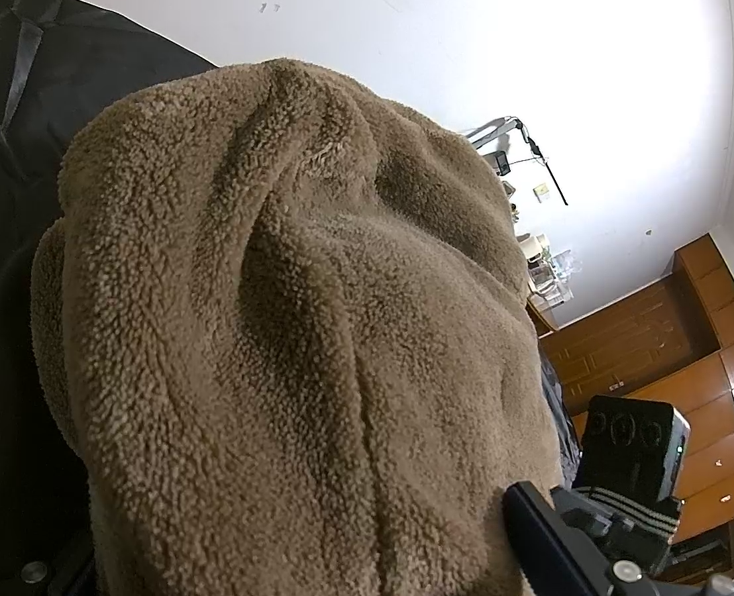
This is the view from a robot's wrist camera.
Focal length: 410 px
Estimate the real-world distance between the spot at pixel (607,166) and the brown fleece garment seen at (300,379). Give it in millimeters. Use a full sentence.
A straight line from the spot at pixel (607,166) to the brown fleece garment seen at (300,379) would be 2812 millimeters long.
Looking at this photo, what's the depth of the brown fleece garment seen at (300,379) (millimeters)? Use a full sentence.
The brown fleece garment seen at (300,379) appears at a camera distance of 76 millimeters.
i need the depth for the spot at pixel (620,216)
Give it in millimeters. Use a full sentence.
Judging by eye, the spot at pixel (620,216) is 2679 millimeters from the camera.
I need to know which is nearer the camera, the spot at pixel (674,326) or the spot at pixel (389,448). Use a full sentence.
In this photo, of the spot at pixel (674,326) and the spot at pixel (389,448), the one closer to the camera is the spot at pixel (389,448).
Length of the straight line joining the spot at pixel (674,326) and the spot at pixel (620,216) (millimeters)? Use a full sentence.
A string stretched from the spot at pixel (674,326) to the spot at pixel (620,216) would measure 1727 millimeters.
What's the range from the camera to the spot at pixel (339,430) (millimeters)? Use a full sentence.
The spot at pixel (339,430) lies at roughly 73 millimeters from the camera.
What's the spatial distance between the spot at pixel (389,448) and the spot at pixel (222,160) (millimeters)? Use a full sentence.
The spot at pixel (389,448) and the spot at pixel (222,160) sit about 69 millimeters from each other.
